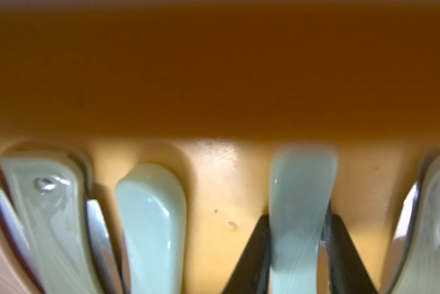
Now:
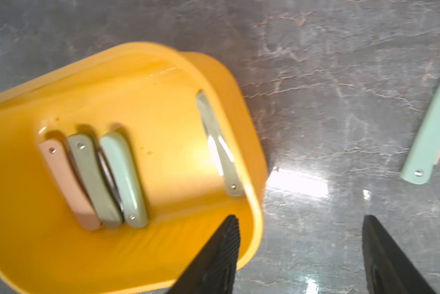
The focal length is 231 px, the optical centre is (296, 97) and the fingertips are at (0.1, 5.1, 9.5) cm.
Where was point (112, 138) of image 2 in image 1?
[153, 186]
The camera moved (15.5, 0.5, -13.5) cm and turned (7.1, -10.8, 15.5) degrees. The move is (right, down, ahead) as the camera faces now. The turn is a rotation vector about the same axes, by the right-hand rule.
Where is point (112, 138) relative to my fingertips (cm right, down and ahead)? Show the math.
Same point in image 1: (153, 186)
Lens distortion: small
Without the rotation = (153, 186) rotated by (-7.1, 10.8, -15.5) degrees = (231, 241)
Parallax in x = 231 - 112 = 119 px
Pixels from centre = 231 - 296 = -65 px
Depth = (focal length · move right - pixels from centre · move ahead) / parallax = (231 · 15.5 - (-65) · (-13.5)) / 119 = (3580.5 - 877.5) / 119 = 2703 / 119 = 22.7 cm
Right of the camera ≈ -18.2 cm
Down from the camera ≈ 3.7 cm
From the fingertips = (right, down, depth) - fingertips = (-18.2, 3.7, 22.7) - (0.1, 5.1, 9.5) = (-18.3, -1.4, 13.2) cm
Would the fingertips close on that exact spot? no
